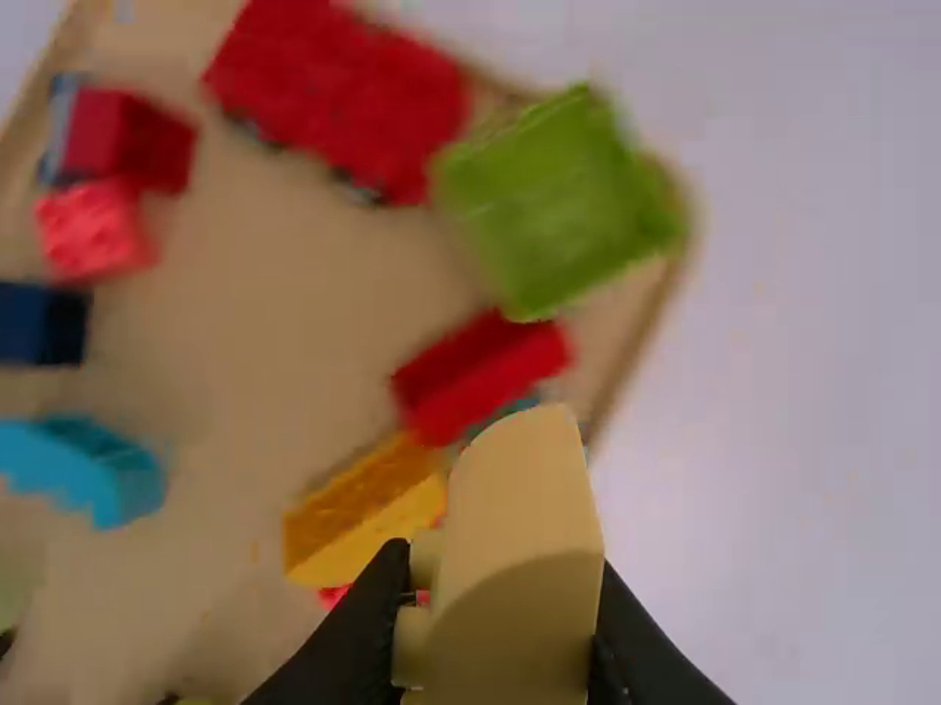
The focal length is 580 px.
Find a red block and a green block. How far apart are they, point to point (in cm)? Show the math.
Red block: pixel (478, 375), depth ≈ 19.7 cm
Green block: pixel (559, 199), depth ≈ 20.1 cm
Difference in the image plane ≈ 6.8 cm
Depth difference = 20.1 − 19.7 = 0.4 cm
Total distance = √(difference in the image plane² + depth difference²) = √(6.8² + 0.4²) = 6.8 cm
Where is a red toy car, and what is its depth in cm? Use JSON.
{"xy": [346, 96], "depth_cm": 20.6}
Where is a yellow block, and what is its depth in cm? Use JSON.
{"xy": [522, 575], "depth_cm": 6.2}
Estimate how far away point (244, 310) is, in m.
0.230
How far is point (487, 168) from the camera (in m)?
0.187
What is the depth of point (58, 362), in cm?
21.4
